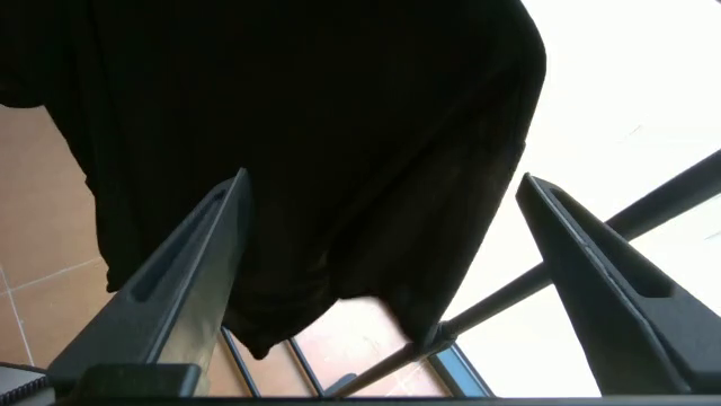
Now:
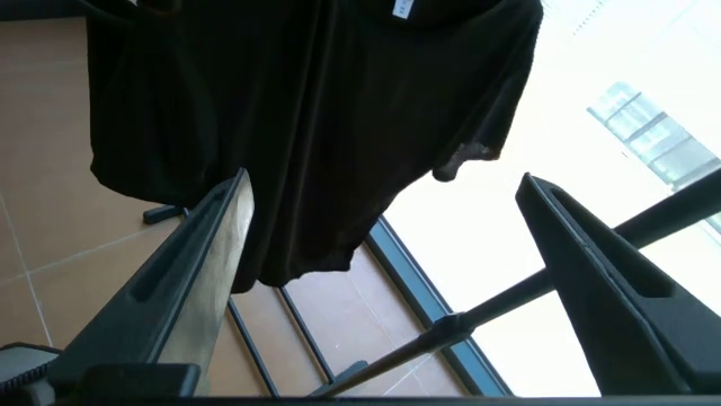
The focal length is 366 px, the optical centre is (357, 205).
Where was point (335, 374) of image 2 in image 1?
[324, 388]
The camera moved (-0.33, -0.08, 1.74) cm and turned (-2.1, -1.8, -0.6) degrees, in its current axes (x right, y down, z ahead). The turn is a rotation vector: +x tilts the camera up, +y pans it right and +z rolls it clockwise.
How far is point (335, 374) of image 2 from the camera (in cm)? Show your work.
Match in image 1: (324, 388)
Lens distortion: small
With the camera's turn undone = (324, 388) rotated by (2.1, 1.8, 0.6) degrees = (334, 371)
Shift in y = 371 - 374 = -3 px, too small to triangulate
Depth ≈ 119.5 cm
